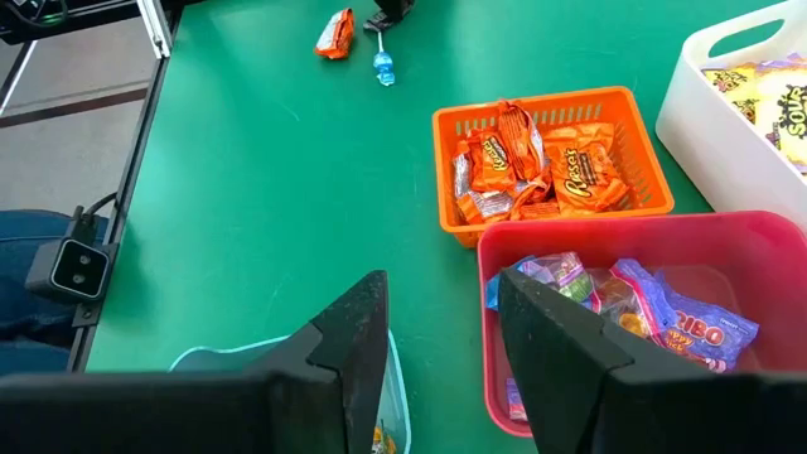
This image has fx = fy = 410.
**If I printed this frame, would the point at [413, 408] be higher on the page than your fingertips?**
No.

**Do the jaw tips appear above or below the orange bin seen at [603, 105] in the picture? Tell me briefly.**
In the picture, the jaw tips are below the orange bin seen at [603, 105].

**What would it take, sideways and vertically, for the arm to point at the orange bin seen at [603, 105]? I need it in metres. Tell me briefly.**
Adjust 0.147m to the right and 0.032m up.

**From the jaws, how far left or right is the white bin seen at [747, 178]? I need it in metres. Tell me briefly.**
Best guess: 0.219m to the right.

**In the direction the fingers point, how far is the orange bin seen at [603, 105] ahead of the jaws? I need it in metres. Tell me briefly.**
About 0.238m along the axis.

